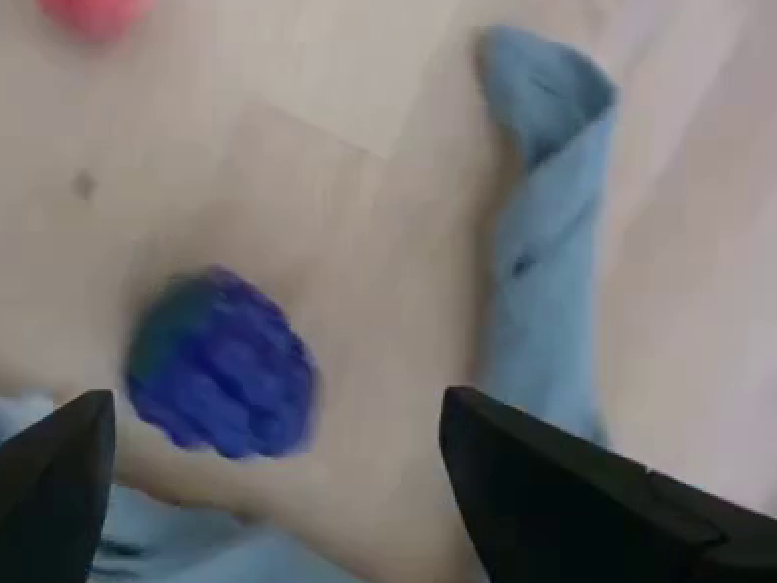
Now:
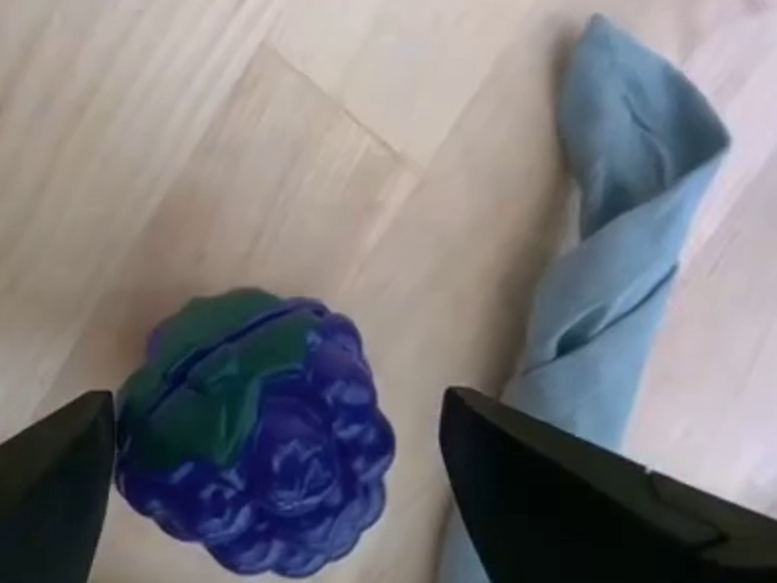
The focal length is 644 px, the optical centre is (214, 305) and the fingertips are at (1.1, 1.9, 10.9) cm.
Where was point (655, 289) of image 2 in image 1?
[579, 219]
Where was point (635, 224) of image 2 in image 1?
[549, 172]
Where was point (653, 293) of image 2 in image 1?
[577, 222]
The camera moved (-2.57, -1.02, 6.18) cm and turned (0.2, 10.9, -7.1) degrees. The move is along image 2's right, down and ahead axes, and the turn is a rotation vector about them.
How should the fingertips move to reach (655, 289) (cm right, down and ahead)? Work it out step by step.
Match in image 1: (579, 219)
Lens distortion: small
Without the rotation = (579, 219) rotated by (-0.2, -10.9, 7.1) degrees = (438, 263)
Disparity in x = 438 − 655 = -217 px
Pixels from centre = 438 − 214 = 224 px
Depth = (focal length × move right − pixels from centre × move ahead) / disparity = (644 × (-2.57) − 224 × 6.18) / (-217) = (-1655.08 − 1384.32) / (-217) = -3039.4 / (-217) = 14.0 cm
Right of the camera = (x − centre x) × depth / focal length = (655 − 214) × 14.0 / 644 = 9.6 cm
Down from the camera = (y − centre y) × depth / focal length = (289 − 305) × 14.0 / 644 = -0.3 cm
From the fingertips = (right, down, depth) − fingertips = (9.6, -0.3, 14.0) − (1.1, 1.9, 10.9) = (8.5, -2.2, 3.1) cm
Between the fingers? no
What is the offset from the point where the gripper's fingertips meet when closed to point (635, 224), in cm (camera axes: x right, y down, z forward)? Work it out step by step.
Match in image 1: (549, 172)
Lens distortion: small
Without the rotation = (549, 172) rotated by (-0.2, -10.9, 7.1) degrees = (418, 216)
Disparity in x = 418 − 635 = -217 px
Pixels from centre = 418 − 214 = 204 px
Depth = (focal length × move right − pixels from centre × move ahead) / disparity = (644 × (-2.57) − 204 × 6.18) / (-217) = (-1655.08 − 1260.72) / (-217) = -2915.8 / (-217) = 13.4 cm
Right of the camera = (x − centre x) × depth / focal length = (635 − 214) × 13.4 / 644 = 8.8 cm
Down from the camera = (y − centre y) × depth / focal length = (224 − 305) × 13.4 / 644 = -1.7 cm
From the fingertips = (right, down, depth) − fingertips = (8.8, -1.7, 13.4) − (1.1, 1.9, 10.9) = (7.7, -3.6, 2.5) cm
Between the fingers? no
